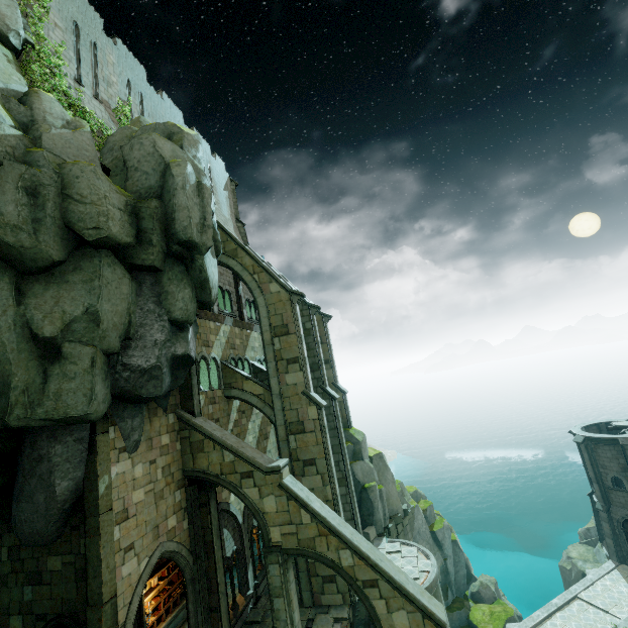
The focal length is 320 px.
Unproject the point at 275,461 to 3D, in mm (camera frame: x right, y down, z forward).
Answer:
(-1645, 6220, 13669)

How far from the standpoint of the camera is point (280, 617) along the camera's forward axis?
12.2 meters

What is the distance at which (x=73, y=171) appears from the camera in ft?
33.4

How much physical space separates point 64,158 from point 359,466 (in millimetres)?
23352

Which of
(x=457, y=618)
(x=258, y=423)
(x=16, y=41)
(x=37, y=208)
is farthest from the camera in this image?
(x=457, y=618)

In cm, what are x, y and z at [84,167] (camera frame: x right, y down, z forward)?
(-729, -466, 1026)

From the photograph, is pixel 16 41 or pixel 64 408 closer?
pixel 64 408

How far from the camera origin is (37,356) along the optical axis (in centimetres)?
963

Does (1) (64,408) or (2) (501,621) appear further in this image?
(2) (501,621)

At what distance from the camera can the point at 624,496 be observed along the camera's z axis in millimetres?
25803

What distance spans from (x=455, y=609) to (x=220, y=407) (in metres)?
24.0

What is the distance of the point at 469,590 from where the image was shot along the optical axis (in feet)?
88.2

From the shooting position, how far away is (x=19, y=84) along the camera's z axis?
1150 centimetres

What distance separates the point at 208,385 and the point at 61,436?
7770mm

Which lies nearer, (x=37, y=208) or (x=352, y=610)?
(x=37, y=208)

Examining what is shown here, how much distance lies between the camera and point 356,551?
39.1 ft

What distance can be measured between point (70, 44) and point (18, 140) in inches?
368

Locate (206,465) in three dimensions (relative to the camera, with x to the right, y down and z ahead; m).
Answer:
(-4.59, 6.47, 13.88)

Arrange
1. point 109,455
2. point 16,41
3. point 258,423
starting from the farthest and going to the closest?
1. point 258,423
2. point 16,41
3. point 109,455

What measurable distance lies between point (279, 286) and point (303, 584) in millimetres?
15302

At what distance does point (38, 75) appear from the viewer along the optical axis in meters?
12.4

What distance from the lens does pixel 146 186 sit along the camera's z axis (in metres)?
12.8

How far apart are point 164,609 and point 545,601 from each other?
3961cm
